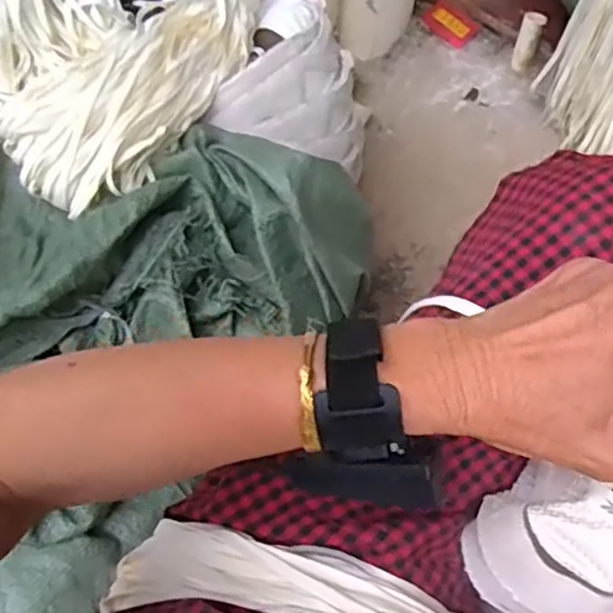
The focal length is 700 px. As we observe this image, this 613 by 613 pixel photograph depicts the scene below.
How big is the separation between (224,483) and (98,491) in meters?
0.103

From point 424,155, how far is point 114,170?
0.501 metres

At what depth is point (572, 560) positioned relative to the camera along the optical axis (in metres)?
0.342

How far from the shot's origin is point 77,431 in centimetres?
28.2

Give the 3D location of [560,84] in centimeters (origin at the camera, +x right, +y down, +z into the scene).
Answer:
(33.5, -29.1, 93.3)

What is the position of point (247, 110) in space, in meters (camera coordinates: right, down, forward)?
(-0.061, -0.200, 0.735)

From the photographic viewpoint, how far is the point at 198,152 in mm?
688

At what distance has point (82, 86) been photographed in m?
0.697

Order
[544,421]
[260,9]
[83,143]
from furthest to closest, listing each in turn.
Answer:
1. [260,9]
2. [83,143]
3. [544,421]

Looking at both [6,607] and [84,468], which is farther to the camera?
[6,607]

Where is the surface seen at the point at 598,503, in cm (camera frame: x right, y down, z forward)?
(14.6, 9.9, 34.3)

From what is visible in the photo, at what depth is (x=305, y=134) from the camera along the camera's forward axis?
2.452 feet

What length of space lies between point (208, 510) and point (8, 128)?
1.626 ft

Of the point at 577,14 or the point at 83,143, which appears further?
the point at 577,14

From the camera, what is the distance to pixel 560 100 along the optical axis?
3.086 ft

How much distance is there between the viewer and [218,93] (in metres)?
0.741

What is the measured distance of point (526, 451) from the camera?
287 mm

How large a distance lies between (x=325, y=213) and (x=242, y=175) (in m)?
0.088

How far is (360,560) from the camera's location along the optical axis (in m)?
0.357

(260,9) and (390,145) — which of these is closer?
(260,9)

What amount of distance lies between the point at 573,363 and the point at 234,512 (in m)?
0.199

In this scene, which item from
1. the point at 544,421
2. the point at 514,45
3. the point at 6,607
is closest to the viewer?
the point at 544,421

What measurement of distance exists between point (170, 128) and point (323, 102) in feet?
0.530
